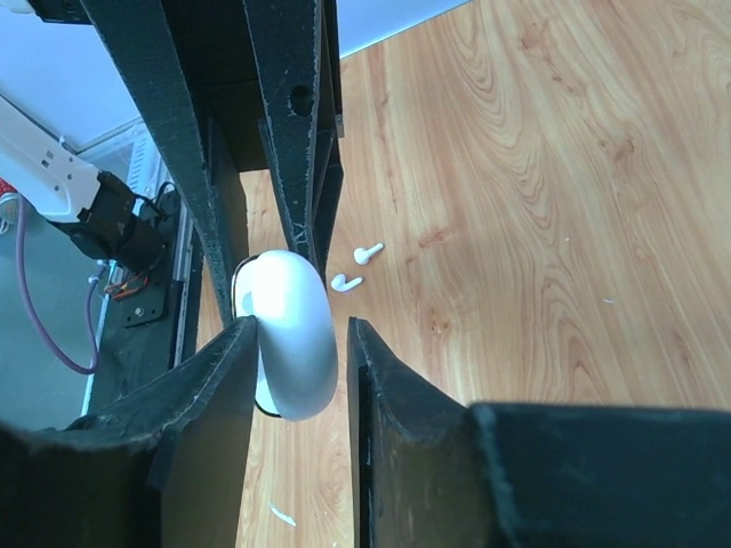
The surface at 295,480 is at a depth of 434 mm.
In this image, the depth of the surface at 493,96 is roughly 541 mm.
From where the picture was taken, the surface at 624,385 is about 376 mm away.
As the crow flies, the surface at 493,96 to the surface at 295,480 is 439 mm.
